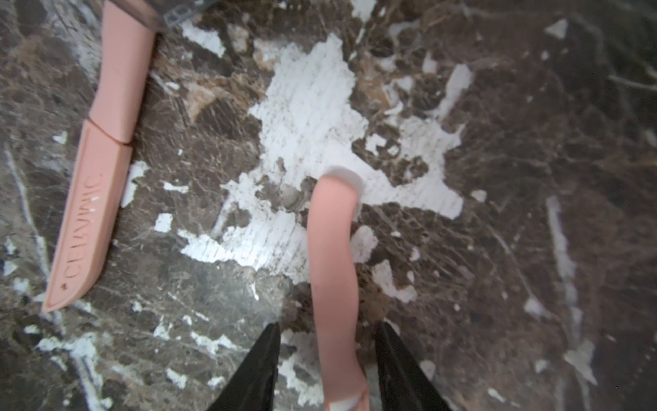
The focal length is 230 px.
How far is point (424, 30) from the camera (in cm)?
8.8
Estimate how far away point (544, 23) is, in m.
0.085
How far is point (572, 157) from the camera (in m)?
0.088
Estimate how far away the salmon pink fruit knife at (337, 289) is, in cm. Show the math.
Actual size ≈ 1.9 cm
Edges: (311, 290), (358, 289)
Apparent size = √((358 - 311)² + (290 - 289)²) = 47 px
Depth = focal length · actual size / apparent size = 230 · 1.9 / 47 = 9.3 cm
